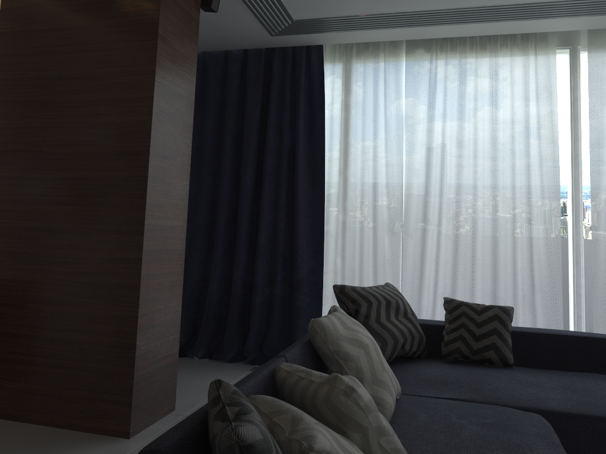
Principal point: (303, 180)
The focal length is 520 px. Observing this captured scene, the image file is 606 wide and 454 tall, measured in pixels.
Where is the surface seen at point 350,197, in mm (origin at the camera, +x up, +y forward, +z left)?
(-132, 4114, -375)

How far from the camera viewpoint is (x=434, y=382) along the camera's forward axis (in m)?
2.58

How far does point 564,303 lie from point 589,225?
0.60 m

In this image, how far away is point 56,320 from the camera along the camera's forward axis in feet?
8.89

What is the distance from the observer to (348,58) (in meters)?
4.23

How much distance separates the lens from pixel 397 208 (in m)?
4.02

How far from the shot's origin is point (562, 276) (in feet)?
12.4

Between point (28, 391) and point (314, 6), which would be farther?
point (314, 6)

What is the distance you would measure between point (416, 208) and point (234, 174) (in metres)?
1.51

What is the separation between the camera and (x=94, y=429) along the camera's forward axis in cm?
259

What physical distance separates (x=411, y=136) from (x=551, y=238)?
4.06 feet

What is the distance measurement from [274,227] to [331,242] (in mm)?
474

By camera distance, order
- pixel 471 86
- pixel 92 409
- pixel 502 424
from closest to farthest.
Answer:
pixel 502 424
pixel 92 409
pixel 471 86

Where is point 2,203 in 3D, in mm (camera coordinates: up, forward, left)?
(-125, 2880, 1655)

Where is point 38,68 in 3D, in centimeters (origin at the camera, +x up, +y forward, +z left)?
(62, 292, 148)

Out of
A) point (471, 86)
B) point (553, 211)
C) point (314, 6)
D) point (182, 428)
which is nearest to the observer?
point (182, 428)

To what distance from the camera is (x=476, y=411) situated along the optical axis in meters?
2.17

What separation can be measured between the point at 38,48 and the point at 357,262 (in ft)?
8.57

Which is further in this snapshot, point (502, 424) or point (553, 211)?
point (553, 211)

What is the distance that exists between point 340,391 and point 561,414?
1465 mm

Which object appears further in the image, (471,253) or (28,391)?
(471,253)

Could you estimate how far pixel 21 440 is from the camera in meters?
2.47

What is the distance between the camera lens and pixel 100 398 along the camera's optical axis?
260 cm
